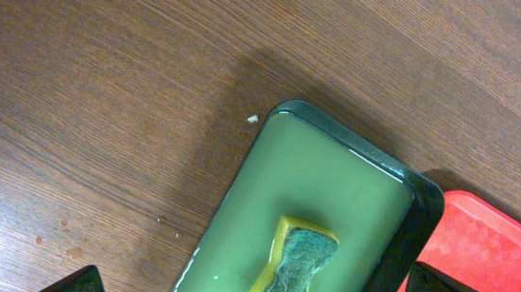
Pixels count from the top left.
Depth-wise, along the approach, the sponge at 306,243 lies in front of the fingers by 15 cm.
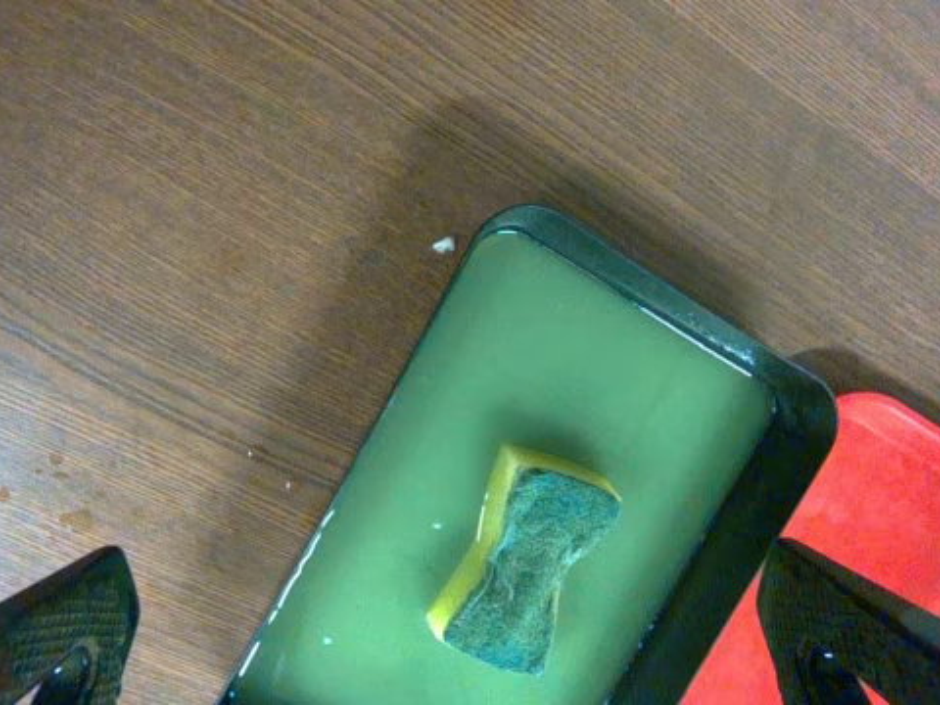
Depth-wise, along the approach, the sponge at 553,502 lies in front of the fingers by 15 cm.
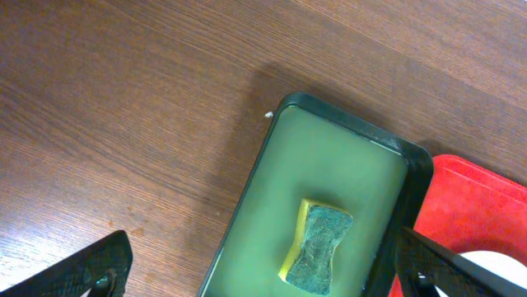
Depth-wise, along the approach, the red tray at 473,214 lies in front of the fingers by 20 cm.
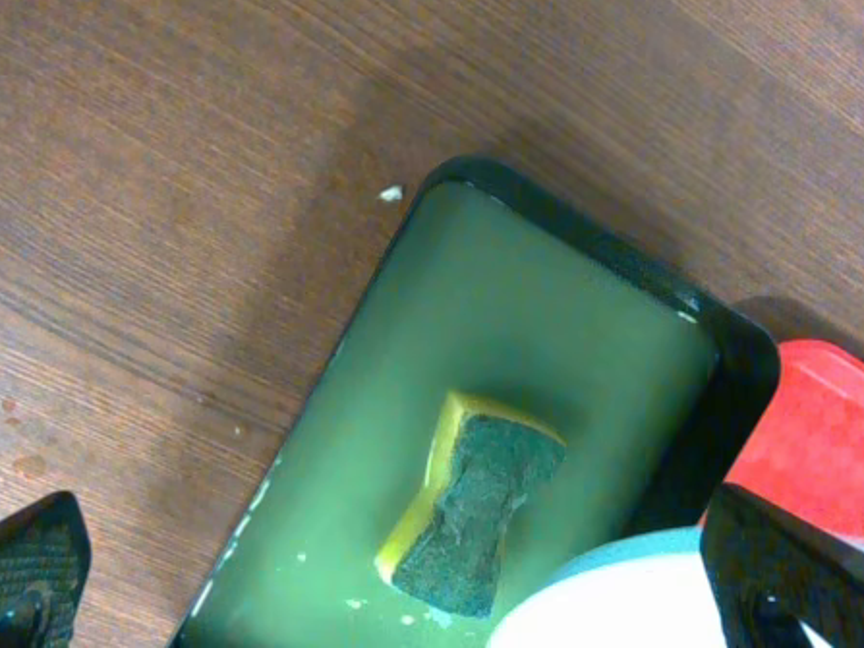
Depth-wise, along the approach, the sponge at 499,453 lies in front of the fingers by 15 cm.
